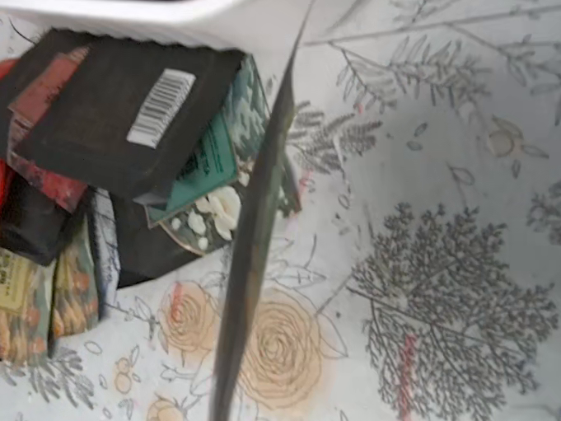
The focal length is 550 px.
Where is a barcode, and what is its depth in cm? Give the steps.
Location: (166, 95)
Endpoints: (138, 144), (181, 71)
Size in the image = √((181 - 138)² + (144 - 71)²) = 85 px
Actual size ≈ 3.6 cm
Distance = focal length · actual size / size in the image = 550 · 3.6 / 85 = 23.3 cm
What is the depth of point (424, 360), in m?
0.17
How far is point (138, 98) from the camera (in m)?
0.24
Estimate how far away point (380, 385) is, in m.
0.18
